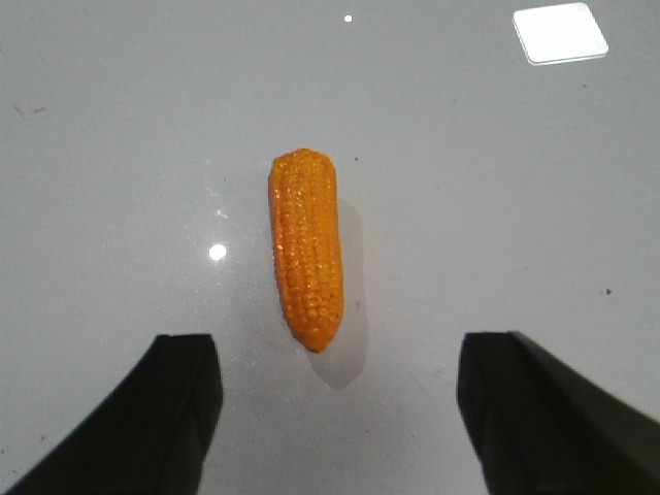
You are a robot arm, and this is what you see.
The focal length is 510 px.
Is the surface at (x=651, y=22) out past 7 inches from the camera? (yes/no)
Yes

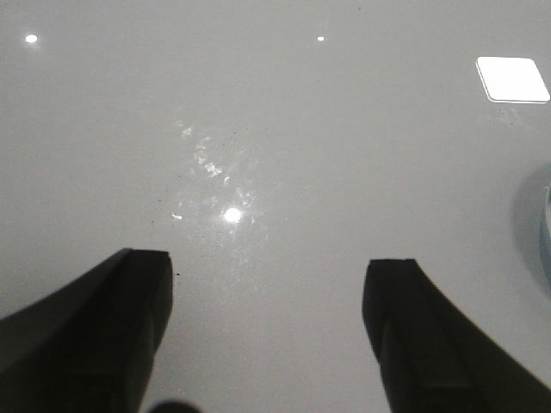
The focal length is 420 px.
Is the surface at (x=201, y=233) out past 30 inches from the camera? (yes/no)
No

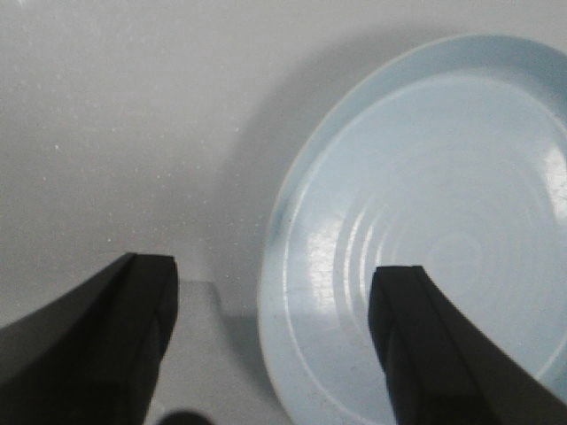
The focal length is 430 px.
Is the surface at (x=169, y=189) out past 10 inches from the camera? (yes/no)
No

